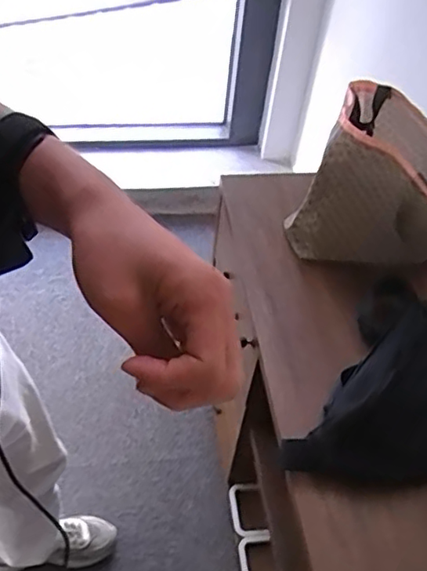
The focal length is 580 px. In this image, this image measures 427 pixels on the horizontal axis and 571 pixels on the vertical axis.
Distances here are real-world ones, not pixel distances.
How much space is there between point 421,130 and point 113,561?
3.538 feet

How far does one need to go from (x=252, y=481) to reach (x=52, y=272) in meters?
0.897

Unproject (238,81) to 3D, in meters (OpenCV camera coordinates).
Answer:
(0.080, -0.657, 1.896)

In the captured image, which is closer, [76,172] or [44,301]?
[76,172]

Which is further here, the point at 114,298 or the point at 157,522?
the point at 157,522

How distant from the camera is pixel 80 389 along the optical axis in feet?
5.057

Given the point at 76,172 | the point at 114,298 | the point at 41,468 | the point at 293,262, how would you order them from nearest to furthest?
the point at 114,298 < the point at 76,172 < the point at 41,468 < the point at 293,262

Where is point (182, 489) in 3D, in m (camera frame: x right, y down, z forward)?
(-0.074, 0.481, 1.354)

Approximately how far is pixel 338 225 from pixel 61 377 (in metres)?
0.885

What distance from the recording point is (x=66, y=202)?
1.015 feet

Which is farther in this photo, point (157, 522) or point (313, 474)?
point (157, 522)

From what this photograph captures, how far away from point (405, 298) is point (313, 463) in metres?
0.309

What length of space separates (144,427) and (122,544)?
30.5cm

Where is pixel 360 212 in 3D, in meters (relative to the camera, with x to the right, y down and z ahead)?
(0.240, -0.119, 0.958)

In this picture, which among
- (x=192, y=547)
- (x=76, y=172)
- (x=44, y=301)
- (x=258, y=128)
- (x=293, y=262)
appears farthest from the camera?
(x=258, y=128)

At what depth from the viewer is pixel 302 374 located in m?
0.863

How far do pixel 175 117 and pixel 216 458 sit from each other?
125.8 centimetres

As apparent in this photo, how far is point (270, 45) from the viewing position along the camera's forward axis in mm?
1811

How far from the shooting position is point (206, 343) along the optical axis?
0.873 feet

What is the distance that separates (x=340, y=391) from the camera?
0.800 metres

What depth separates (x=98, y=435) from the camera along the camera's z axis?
142.8 centimetres

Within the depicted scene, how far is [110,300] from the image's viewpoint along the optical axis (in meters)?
0.289

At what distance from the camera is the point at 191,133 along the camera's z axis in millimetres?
2076
